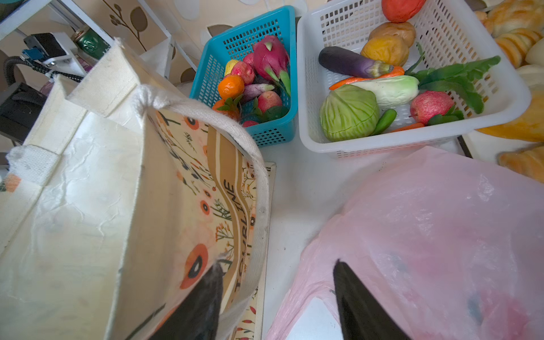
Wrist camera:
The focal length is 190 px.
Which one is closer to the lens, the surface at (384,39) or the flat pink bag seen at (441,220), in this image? flat pink bag seen at (441,220)
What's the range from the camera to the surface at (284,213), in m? 0.359
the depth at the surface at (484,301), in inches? 8.9
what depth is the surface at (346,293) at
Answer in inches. 2.8
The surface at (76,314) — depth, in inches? 8.3
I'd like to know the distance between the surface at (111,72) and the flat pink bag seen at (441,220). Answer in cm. 37.9
